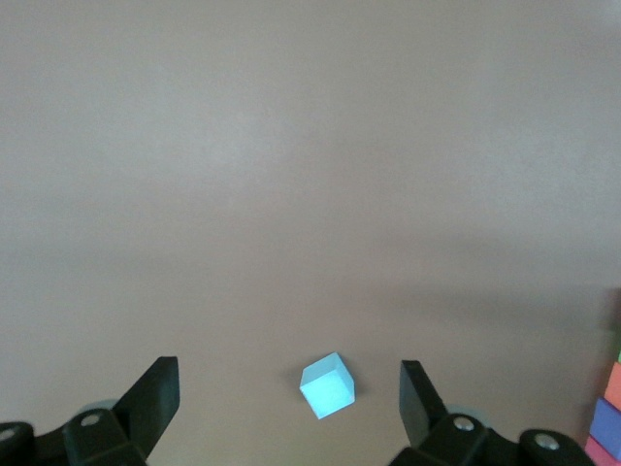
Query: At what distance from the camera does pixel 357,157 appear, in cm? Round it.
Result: 56
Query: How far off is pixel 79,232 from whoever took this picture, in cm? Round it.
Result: 60
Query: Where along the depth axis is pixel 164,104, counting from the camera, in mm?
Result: 567
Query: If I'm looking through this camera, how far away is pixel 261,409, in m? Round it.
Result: 0.63
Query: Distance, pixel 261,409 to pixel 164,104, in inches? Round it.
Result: 20
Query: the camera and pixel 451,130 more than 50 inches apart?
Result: No.
